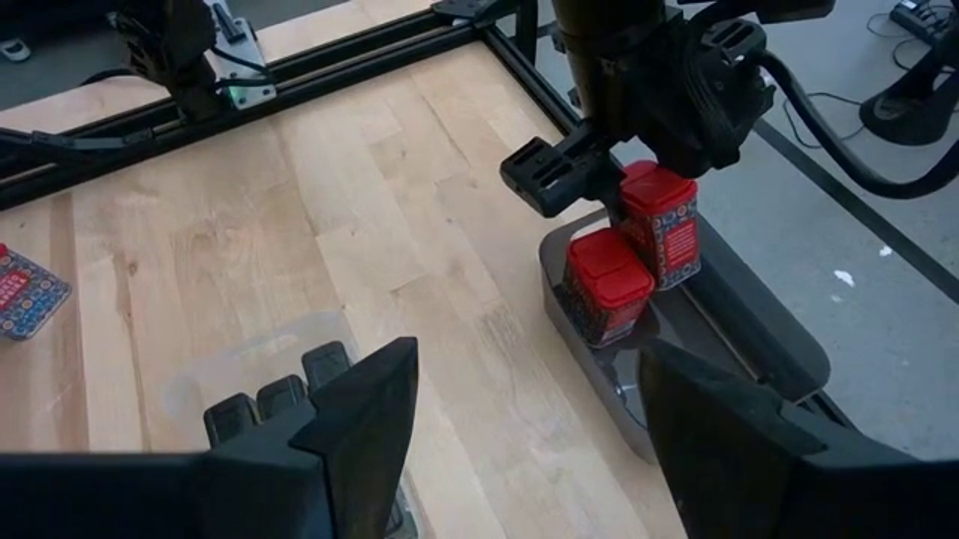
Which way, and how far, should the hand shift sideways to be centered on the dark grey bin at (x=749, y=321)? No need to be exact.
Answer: It comes to 21 cm right.
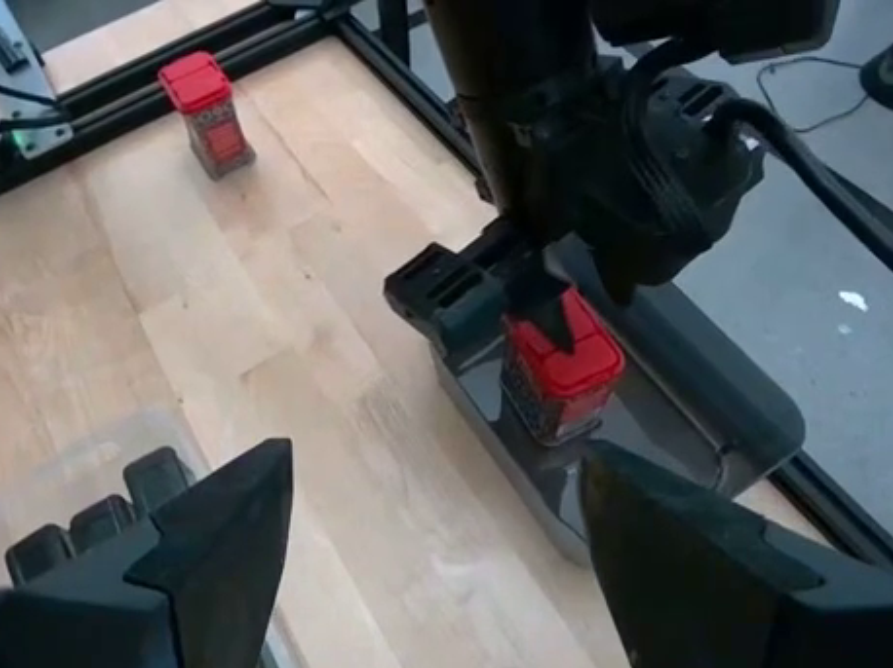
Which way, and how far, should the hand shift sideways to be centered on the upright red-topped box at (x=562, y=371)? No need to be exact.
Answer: It comes to 9 cm right.
